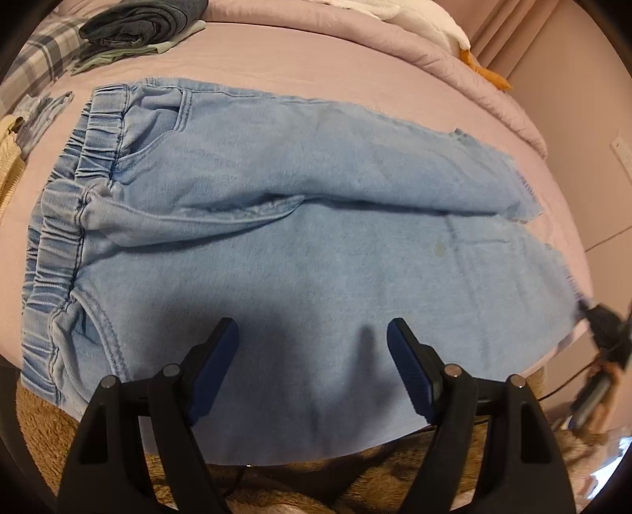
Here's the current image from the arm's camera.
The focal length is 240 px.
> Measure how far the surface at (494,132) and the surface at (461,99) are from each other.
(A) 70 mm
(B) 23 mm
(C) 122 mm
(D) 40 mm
C
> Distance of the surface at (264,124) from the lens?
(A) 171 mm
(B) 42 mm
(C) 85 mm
A
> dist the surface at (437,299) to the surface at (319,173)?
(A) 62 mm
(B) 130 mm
B
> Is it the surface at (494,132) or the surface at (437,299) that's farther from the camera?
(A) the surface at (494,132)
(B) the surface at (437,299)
A
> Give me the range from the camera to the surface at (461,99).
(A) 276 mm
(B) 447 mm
B
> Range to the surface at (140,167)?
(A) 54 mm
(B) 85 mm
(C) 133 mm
C
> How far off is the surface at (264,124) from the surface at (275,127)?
10 mm.
